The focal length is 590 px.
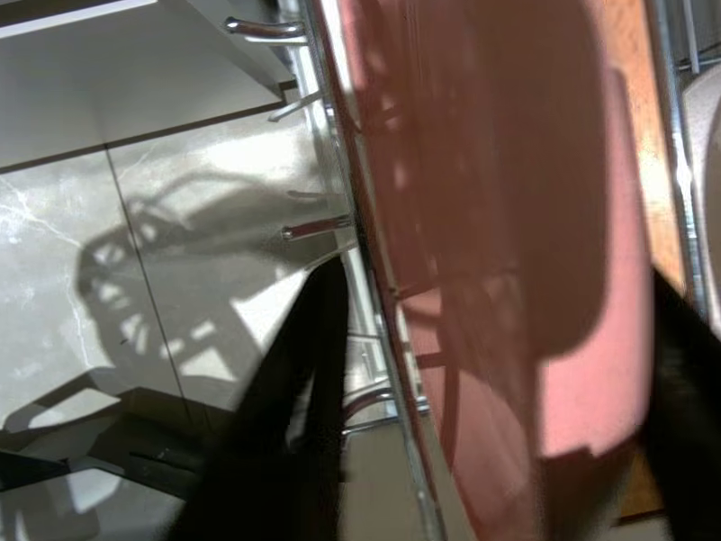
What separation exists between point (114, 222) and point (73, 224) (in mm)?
52

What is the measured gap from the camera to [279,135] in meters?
0.74

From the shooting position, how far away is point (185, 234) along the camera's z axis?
2.553 feet

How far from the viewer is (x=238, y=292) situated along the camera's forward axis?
79.1 cm

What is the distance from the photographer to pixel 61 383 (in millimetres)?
820

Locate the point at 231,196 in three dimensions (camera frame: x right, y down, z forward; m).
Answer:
(-0.161, -0.093, 0.767)

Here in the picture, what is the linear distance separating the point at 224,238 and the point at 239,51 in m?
0.35

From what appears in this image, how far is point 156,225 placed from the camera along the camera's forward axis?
779 millimetres

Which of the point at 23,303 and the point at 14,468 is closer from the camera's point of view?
the point at 14,468

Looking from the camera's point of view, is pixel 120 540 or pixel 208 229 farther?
pixel 208 229

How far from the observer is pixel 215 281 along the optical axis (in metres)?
0.79

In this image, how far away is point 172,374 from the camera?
2.647 ft

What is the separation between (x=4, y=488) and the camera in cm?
58.3

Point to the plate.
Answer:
(507, 234)

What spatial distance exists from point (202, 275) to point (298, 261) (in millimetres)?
125

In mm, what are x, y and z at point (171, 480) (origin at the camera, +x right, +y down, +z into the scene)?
(-179, 200, 574)

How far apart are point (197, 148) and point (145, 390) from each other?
1.075 ft

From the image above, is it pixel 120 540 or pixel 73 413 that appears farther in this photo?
pixel 73 413
